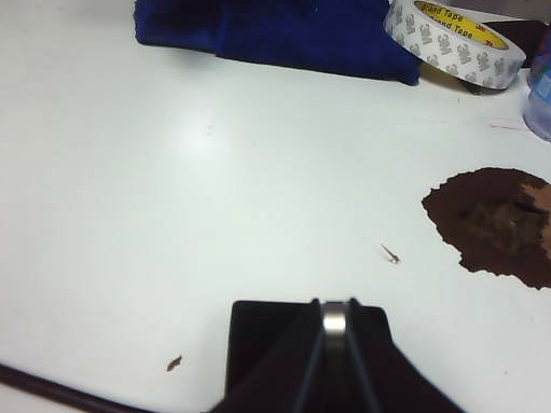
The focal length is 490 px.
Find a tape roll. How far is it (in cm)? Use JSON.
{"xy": [466, 50], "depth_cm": 35.4}
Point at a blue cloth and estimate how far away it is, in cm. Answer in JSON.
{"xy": [231, 8], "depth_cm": 37.2}
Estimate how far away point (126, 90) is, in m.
0.290
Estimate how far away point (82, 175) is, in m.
0.221
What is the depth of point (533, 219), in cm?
25.8
